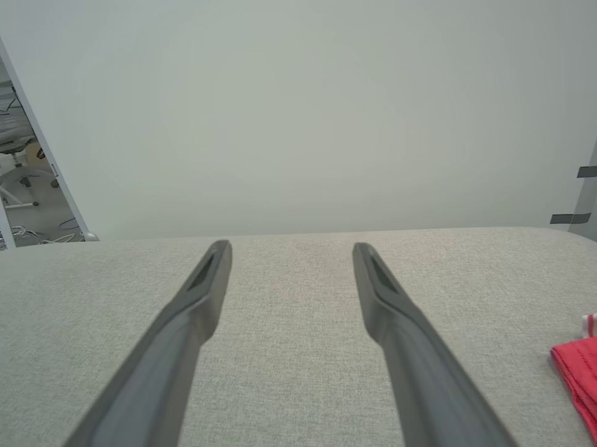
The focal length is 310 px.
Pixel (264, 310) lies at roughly 32cm from the camera.
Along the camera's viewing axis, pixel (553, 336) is 27cm out.
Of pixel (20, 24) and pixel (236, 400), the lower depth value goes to pixel (236, 400).
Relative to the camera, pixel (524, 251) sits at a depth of 39cm.
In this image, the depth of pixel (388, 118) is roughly 57cm.
